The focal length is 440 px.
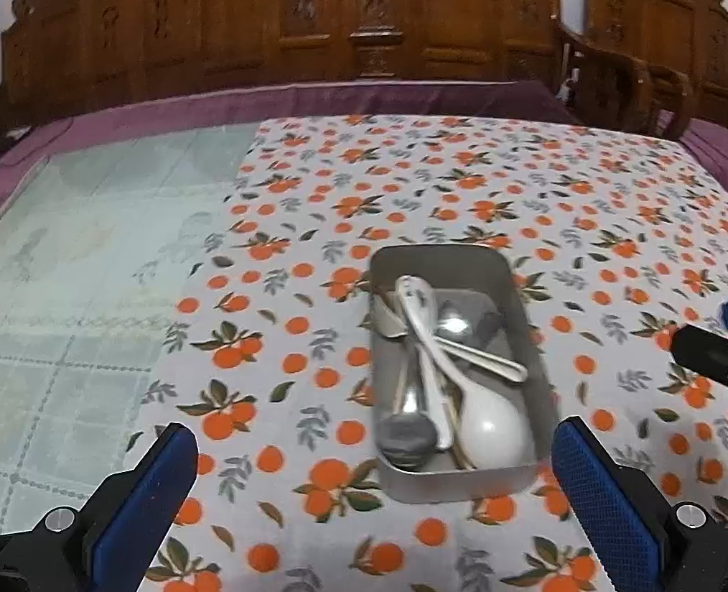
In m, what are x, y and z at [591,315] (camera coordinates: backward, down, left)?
(-0.392, 0.019, -0.222)

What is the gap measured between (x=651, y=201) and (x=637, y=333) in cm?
29.6

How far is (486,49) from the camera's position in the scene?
1.196m

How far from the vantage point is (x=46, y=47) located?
1.159m

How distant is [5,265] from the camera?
1.612 feet

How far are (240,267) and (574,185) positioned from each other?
46.5 centimetres

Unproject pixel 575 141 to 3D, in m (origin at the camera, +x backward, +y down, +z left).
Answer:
(-0.685, -0.276, -0.373)

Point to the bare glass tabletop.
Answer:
[88, 242]

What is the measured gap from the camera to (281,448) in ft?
1.008

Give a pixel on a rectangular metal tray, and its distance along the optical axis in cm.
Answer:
[510, 285], 36.4 cm

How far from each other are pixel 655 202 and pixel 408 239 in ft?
1.299

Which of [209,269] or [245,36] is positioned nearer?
[209,269]

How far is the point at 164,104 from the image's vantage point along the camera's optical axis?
1214 millimetres

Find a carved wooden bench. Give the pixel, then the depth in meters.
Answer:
(304, 5), 1.150 meters

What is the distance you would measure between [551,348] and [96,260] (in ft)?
1.727

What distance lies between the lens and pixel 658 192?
1.866 ft

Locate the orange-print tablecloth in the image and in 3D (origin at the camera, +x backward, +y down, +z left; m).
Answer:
[304, 565], at (-0.244, 0.173, 0.040)

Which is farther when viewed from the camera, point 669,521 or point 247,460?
point 247,460

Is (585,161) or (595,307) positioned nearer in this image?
(595,307)

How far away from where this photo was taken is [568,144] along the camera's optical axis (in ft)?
2.204

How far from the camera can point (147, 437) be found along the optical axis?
310mm
